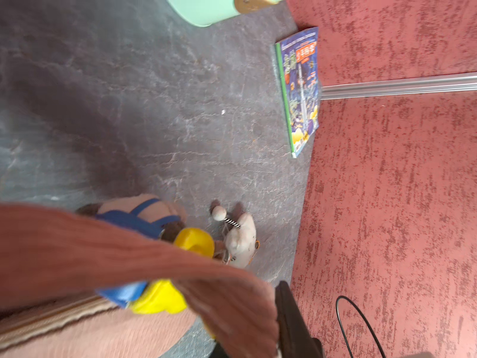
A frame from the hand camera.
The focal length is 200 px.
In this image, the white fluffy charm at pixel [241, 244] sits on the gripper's left.
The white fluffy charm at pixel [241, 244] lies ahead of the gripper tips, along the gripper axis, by 18.8cm.
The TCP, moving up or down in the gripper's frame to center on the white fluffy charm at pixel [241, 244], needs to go 15.4cm down.
